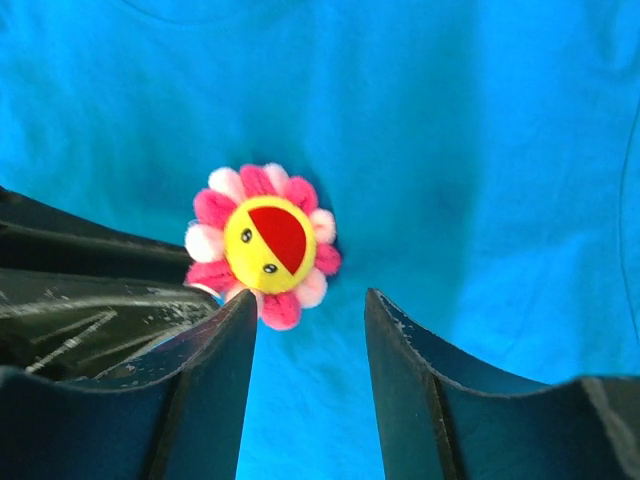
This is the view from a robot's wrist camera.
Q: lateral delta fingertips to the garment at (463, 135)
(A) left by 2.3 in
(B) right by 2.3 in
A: B
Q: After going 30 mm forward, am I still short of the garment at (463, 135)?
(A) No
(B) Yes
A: B
